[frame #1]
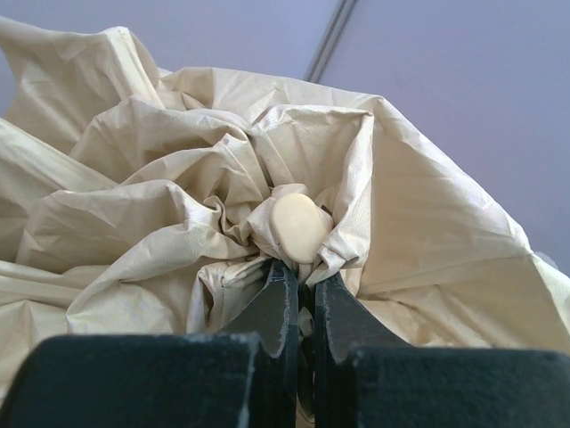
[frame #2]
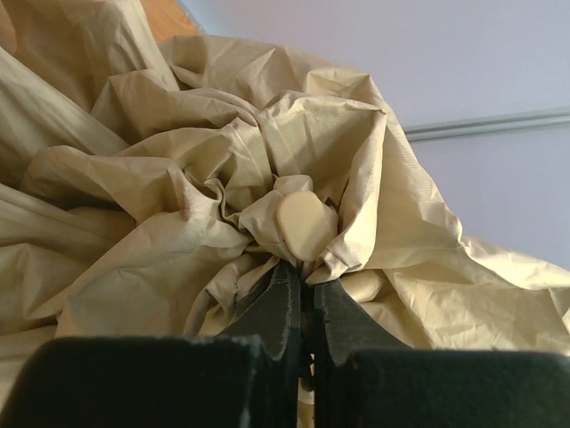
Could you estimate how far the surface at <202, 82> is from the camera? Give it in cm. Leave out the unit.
18.0

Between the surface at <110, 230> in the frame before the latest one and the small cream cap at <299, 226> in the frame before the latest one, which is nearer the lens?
small cream cap at <299, 226> in the frame before the latest one

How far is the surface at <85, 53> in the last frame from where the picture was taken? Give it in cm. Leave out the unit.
18.4

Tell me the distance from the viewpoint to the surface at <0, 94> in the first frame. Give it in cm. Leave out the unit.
53.7

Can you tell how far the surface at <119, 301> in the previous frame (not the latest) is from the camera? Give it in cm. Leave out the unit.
14.2

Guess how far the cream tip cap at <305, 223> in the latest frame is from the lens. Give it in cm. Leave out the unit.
12.0

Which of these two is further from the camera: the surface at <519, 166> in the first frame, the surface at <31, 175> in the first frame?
surface at <519, 166> in the first frame

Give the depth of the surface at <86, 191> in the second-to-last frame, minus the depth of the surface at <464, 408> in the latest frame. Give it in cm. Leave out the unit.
14.4

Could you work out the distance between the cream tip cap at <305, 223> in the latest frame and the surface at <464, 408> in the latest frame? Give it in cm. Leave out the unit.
9.2

